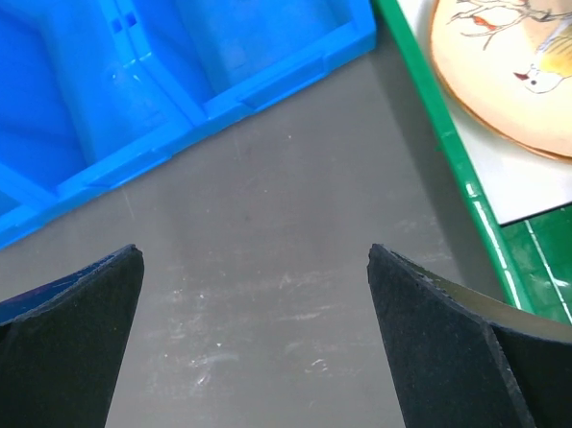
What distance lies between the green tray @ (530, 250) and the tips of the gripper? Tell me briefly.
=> The green tray sits 24.0 cm from the gripper's fingertips.
